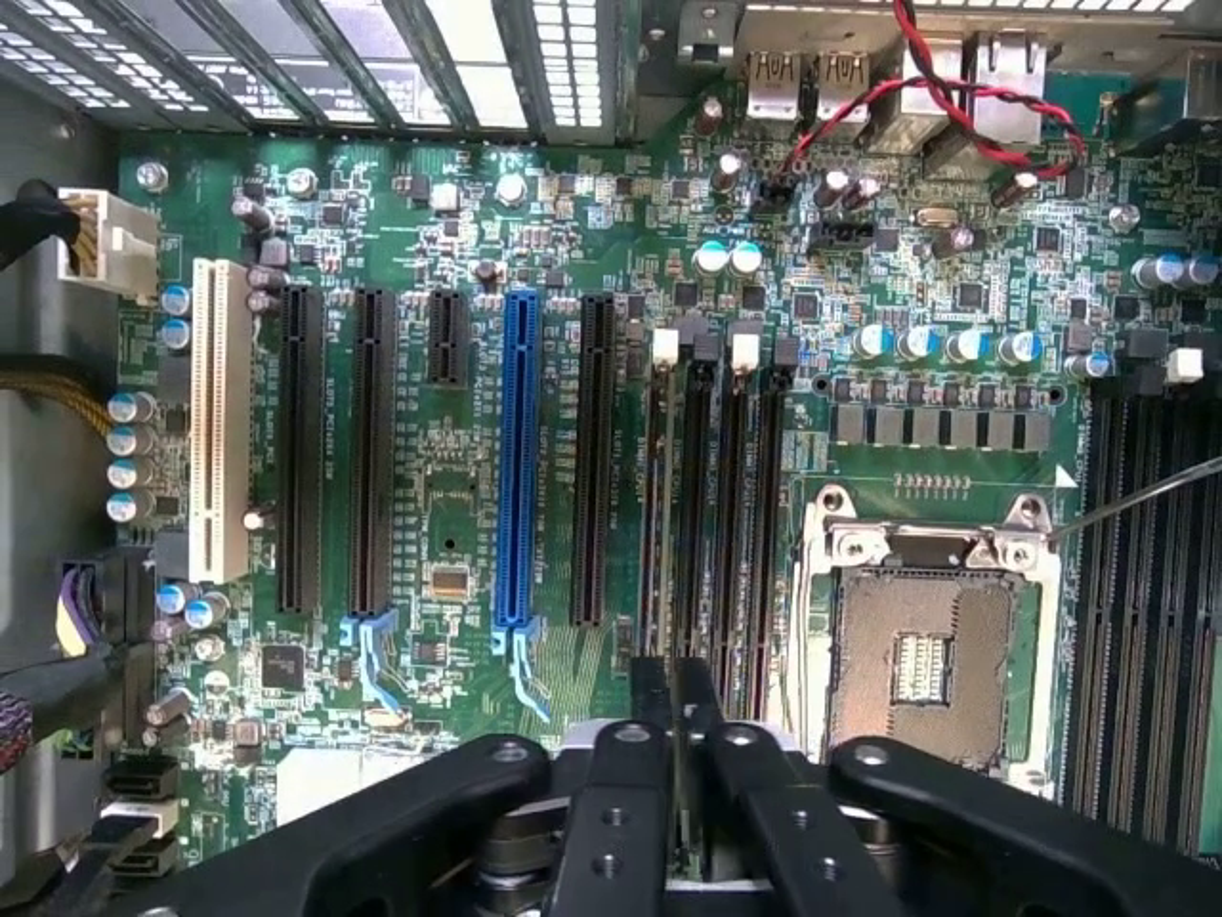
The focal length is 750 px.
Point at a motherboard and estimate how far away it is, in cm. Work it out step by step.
Pixel: (545, 419)
Edge pixels: (125, 497), (1091, 427)
Apparent size = sqrt((1091 - 125)^2 + (497 - 427)^2) = 969 px
Actual size ≈ 27.2 cm
Distance = focal length * actual size / apparent size = 750 * 27.2 / 969 = 21.1 cm
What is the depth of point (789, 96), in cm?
19.1
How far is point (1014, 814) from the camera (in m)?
0.089
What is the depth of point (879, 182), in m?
0.207
